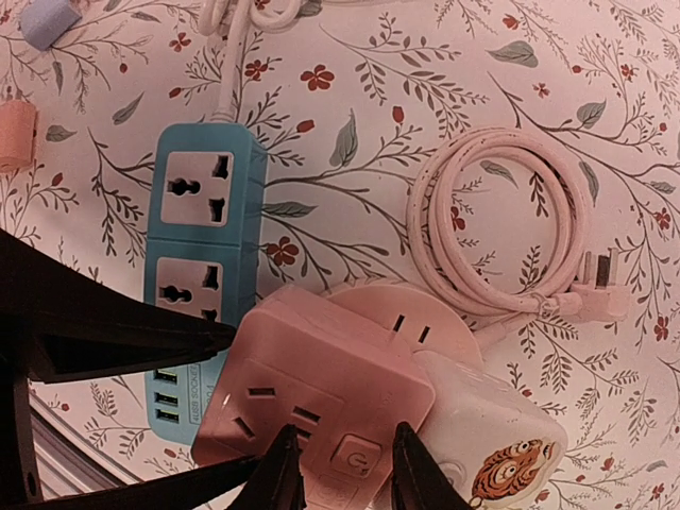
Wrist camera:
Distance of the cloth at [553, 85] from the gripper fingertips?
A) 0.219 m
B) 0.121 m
A)
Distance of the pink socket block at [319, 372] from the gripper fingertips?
0.022 m.
